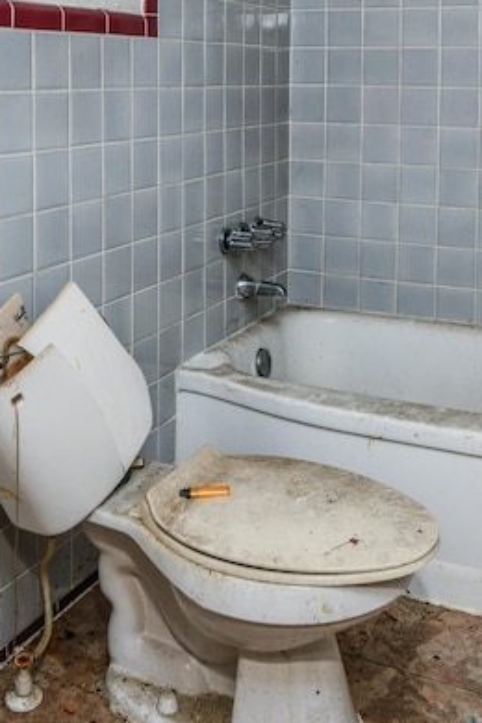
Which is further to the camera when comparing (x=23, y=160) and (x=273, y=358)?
(x=273, y=358)

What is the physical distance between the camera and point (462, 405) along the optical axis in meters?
2.67

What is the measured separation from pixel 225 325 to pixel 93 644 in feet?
2.95

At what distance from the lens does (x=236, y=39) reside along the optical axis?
7.82 feet

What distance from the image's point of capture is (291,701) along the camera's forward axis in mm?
1663

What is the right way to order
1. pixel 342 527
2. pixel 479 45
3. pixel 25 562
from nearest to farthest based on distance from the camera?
pixel 342 527
pixel 25 562
pixel 479 45

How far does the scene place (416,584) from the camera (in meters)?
2.17

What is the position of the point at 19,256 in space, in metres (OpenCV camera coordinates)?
(-0.42, -0.20, 1.72)

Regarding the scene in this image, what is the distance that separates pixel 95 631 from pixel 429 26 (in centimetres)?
181

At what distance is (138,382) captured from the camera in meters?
1.75

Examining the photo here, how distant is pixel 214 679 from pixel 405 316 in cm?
132

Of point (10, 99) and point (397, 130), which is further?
point (397, 130)

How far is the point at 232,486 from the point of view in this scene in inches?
68.7

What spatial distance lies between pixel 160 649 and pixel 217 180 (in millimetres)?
1157

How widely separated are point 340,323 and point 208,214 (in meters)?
0.62

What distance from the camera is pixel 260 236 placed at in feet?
8.27

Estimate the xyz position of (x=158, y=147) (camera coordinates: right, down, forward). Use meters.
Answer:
(-0.20, -0.51, 2.11)

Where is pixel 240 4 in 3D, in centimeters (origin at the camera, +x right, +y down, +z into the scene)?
(0, -99, 237)

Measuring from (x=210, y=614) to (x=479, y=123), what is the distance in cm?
163

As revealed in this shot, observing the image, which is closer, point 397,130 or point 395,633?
point 395,633

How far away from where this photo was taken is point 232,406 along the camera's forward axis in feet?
7.47

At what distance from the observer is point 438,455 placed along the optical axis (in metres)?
2.06

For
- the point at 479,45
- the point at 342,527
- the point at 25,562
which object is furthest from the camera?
the point at 479,45
